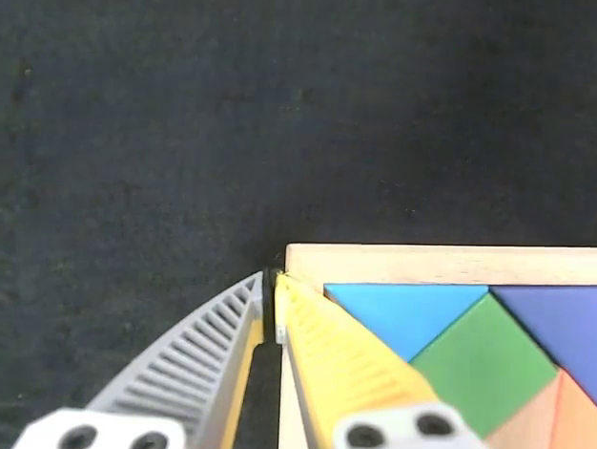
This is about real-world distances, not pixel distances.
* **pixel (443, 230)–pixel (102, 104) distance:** 105 millimeters
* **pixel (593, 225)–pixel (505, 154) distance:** 38 millimeters
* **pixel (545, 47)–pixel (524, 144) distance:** 29 millimeters
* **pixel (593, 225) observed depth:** 136 millimeters
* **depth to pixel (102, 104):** 119 millimeters
